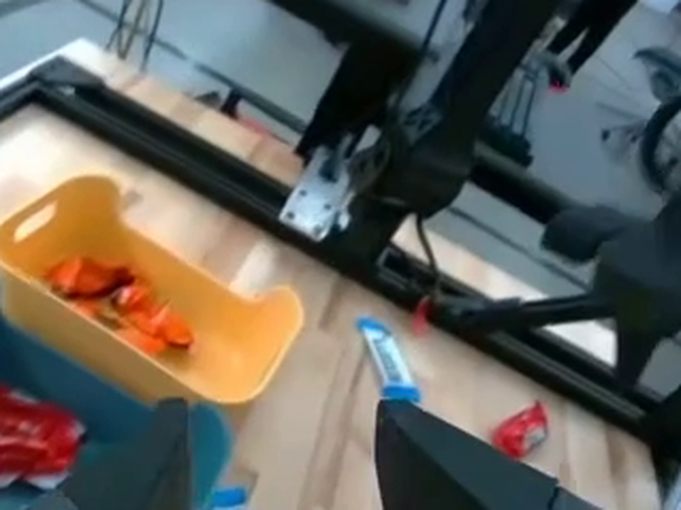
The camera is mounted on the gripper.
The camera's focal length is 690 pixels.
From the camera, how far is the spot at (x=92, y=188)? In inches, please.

20.0 inches or so.

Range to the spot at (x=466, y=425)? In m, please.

The spot at (x=466, y=425) sits about 0.636 metres away.

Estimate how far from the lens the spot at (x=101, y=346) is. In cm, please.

Roughly 40.3 centimetres from the viewpoint.

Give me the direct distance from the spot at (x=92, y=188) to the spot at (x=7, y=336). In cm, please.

roughly 14.6 centimetres

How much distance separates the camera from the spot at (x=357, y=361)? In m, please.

0.628 metres, roughly.

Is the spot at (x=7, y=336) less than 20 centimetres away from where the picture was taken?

No

